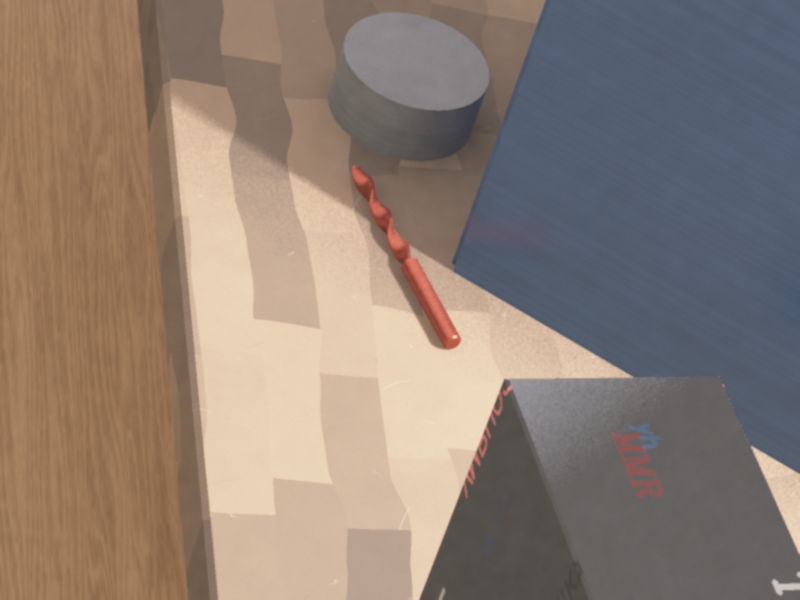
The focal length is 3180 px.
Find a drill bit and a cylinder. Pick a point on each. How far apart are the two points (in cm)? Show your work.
Drill bit: pixel (408, 263), depth ≈ 110.6 cm
Cylinder: pixel (408, 86), depth ≈ 114.7 cm
Difference in the image plane ≈ 6.4 cm
Depth difference = 114.7 - 110.6 = 4.1 cm
Straight-line distance = √(difference in the image plane² + depth difference²) = √(6.4² + 4.1²) = 7.6 cm
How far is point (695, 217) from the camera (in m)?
1.053
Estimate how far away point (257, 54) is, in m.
1.179
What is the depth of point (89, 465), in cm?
185.8
